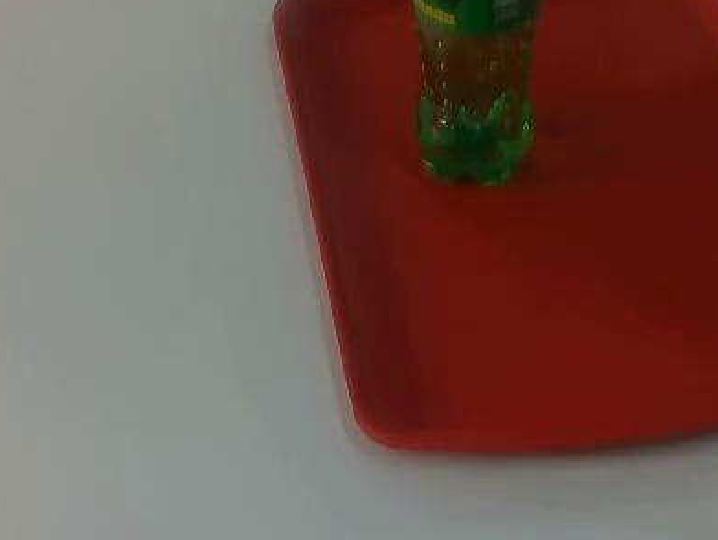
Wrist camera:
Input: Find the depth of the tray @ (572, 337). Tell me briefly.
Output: The tray @ (572, 337) has a depth from the camera of 0.505 m.
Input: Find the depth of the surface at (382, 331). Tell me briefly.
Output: The surface at (382, 331) has a depth from the camera of 0.512 m.
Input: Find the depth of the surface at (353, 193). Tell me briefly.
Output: The surface at (353, 193) has a depth from the camera of 0.579 m.
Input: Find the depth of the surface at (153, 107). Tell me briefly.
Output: The surface at (153, 107) has a depth from the camera of 0.644 m.
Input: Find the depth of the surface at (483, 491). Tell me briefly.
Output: The surface at (483, 491) has a depth from the camera of 0.454 m.
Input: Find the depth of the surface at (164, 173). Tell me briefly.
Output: The surface at (164, 173) has a depth from the camera of 0.604 m.
